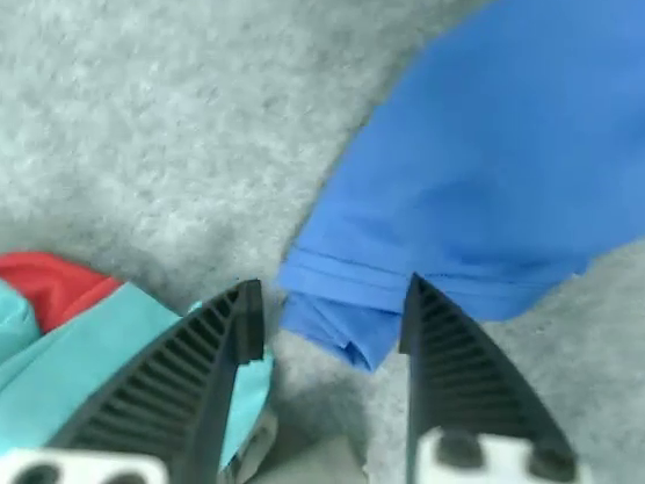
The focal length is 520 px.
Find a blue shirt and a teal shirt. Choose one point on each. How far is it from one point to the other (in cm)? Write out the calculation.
Blue shirt: pixel (504, 170), depth ≈ 21.9 cm
Teal shirt: pixel (51, 355), depth ≈ 19.7 cm
Offset in the image plane ≈ 19.2 cm
Depth offset = 21.9 − 19.7 = 2.2 cm
Distance = √(offset in the image plane² + depth offset²) = √(19.2² + 2.2²) = 19.3 cm
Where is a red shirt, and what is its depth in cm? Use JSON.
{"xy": [46, 280], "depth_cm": 23.2}
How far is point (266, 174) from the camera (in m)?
0.241
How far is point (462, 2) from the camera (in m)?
0.220
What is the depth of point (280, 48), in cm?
23.2
